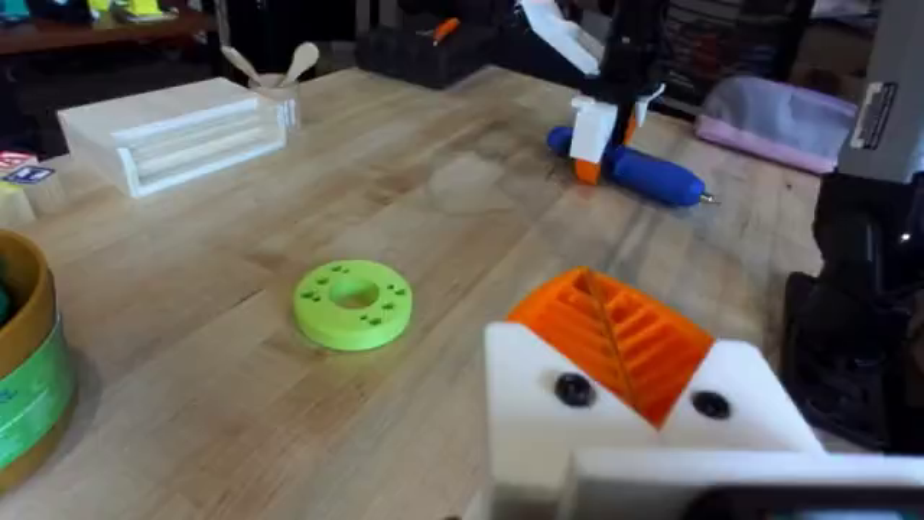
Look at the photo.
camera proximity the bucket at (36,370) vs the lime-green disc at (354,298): The bucket.
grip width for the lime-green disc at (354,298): 8.8 cm.
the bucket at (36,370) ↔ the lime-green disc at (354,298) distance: 20.4 cm.
